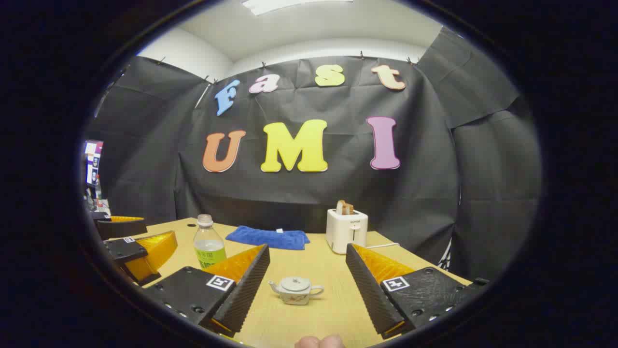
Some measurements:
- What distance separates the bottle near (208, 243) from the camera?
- 8 in.
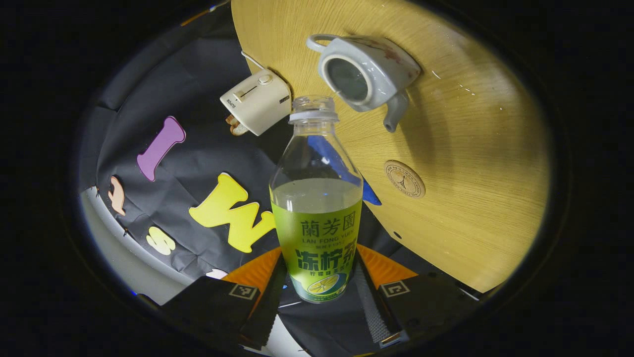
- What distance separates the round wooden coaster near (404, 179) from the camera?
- 11 in.
